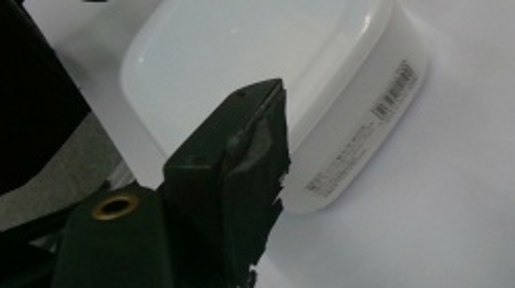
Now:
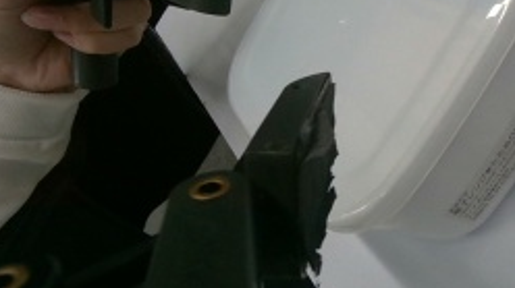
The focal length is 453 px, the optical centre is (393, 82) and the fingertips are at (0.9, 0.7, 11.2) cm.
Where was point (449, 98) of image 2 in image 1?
[311, 98]
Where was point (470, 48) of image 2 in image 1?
[333, 59]
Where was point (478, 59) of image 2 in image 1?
[335, 71]
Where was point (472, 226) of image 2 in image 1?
[325, 202]
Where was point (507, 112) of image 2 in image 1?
[356, 114]
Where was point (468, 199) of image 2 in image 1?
[321, 179]
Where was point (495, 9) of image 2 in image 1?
[355, 31]
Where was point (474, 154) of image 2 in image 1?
[327, 145]
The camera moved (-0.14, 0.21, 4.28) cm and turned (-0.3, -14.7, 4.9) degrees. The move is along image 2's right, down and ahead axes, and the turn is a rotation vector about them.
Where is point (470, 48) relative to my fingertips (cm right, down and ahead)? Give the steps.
In image 1: (333, 59)
Lens distortion: small
Corrected for the turn = (333, 59) rotated by (0.3, 14.7, -4.9) degrees = (448, 57)
Shift in x = 448 - 470 = -22 px
Pixels from centre = 448 - 393 = 55 px
Depth = (focal length × move right - pixels from centre × move ahead) / shift = (453 × (-0.14) - 55 × 4.28) / (-22) = (-63.42 - 235.4) / (-22) = -298.82 / (-22) = 13.6 cm
Right of the camera = (x - centre x) × depth / focal length = (470 - 393) × 13.6 / 453 = 2.3 cm
Down from the camera = (y - centre y) × depth / focal length = (48 - 82) × 13.6 / 453 = -1.0 cm
Offset = (right, down, depth) - fingertips = (2.3, -1.0, 13.6) - (0.9, 0.7, 11.2) = (1.4, -1.7, 2.4) cm
Would closing now pinch that exact spot? no
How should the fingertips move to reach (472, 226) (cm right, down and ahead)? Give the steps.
In image 1: (325, 202)
Lens distortion: small
Corrected for the turn = (325, 202) rotated by (0.3, 14.7, -4.9) degrees = (452, 200)
Shift in y = 200 - 226 = -26 px
Pixels from centre = 200 - 82 = 118 px
Depth = (focal length × move down - pixels from centre × move ahead) / shift = (453 × 0.21 - 118 × 4.28) / (-26) = (95.13 - 505.04) / (-26) = -409.91 / (-26) = 15.8 cm
Right of the camera = (x - centre x) × depth / focal length = (472 - 393) × 15.8 / 453 = 2.8 cm
Down from the camera = (y - centre y) × depth / focal length = (226 - 82) × 15.8 / 453 = 5.0 cm
Offset = (right, down, depth) - fingertips = (2.8, 5.0, 15.8) - (0.9, 0.7, 11.2) = (1.9, 4.3, 4.6) cm
Would closing now pinch that exact spot? no
